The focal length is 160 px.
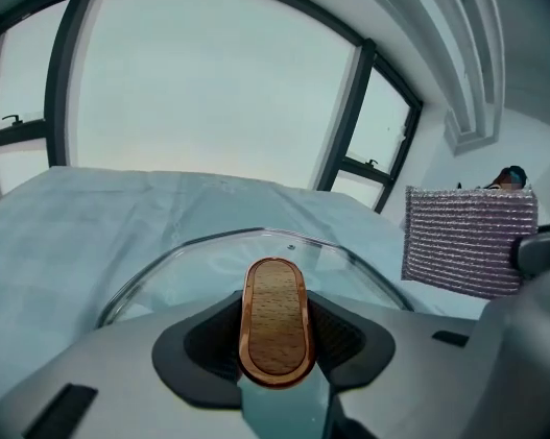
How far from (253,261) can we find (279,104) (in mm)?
883

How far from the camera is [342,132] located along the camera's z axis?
0.887 metres

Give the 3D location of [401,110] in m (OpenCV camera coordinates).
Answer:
(1.139, -0.973, 1.003)

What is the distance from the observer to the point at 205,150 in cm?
75.7

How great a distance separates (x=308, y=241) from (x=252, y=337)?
25.0 cm

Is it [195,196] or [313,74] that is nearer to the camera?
[195,196]

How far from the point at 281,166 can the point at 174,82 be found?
0.751 meters

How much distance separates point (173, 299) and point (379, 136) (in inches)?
61.39

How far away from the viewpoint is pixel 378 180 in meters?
1.311

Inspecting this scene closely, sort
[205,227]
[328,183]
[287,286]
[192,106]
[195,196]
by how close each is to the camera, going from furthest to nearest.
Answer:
[328,183] > [192,106] > [195,196] > [205,227] > [287,286]

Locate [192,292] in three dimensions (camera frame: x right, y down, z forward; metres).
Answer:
(-0.093, 0.084, 0.159)

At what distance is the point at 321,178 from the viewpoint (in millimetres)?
1057

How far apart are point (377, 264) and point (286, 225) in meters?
0.215

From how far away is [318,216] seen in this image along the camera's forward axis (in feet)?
1.430

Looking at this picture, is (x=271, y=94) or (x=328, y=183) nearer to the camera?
(x=271, y=94)

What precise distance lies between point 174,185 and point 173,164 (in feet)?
1.584

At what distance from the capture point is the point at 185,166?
0.757 m

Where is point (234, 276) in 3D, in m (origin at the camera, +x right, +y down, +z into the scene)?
(-0.053, 0.075, 0.196)

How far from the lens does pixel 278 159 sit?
0.935 meters

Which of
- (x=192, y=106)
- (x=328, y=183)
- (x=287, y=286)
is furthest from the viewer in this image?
(x=328, y=183)

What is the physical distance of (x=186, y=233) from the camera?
0.240 metres

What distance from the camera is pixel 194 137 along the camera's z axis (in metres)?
0.699

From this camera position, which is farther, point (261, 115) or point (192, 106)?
point (261, 115)
